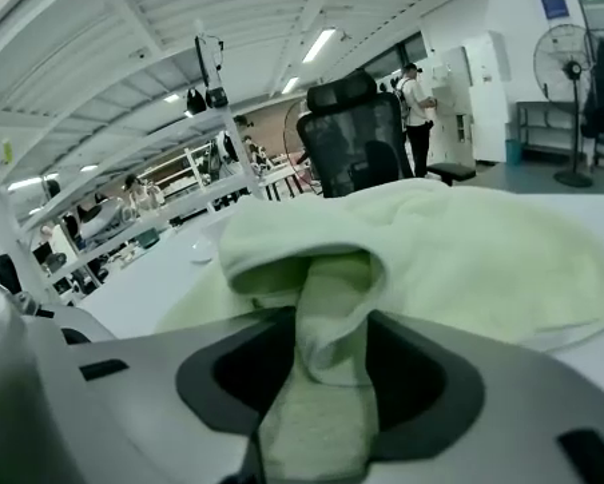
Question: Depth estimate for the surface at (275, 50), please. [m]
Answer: Roughly 2.596 m

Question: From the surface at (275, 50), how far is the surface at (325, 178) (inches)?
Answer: Roughly 137.1 in

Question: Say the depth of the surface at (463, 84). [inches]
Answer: Roughly 62.8 in

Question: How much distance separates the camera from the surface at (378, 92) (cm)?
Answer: Roughly 74.6 cm

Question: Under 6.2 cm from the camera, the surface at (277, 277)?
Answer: No

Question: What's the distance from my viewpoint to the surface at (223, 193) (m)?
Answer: Roughly 1.104 m

